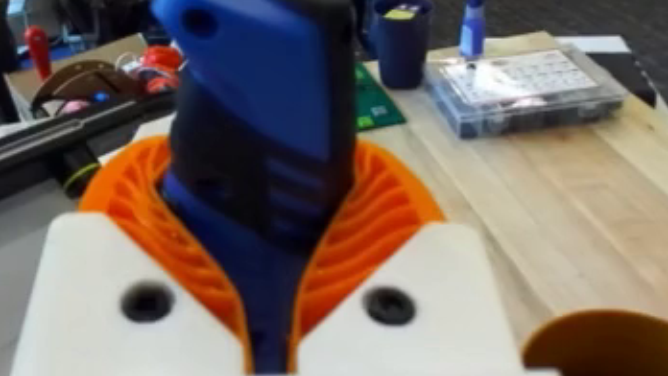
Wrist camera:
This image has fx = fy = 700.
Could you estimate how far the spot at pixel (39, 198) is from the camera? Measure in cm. ~27.3 centimetres
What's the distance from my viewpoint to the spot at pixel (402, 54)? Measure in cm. ~87.8 centimetres
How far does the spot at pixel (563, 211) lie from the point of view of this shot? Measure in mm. ~708 millimetres
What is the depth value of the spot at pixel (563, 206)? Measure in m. ~0.713 metres
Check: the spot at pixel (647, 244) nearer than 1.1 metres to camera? yes
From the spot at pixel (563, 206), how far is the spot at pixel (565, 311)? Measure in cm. ~13.7 centimetres
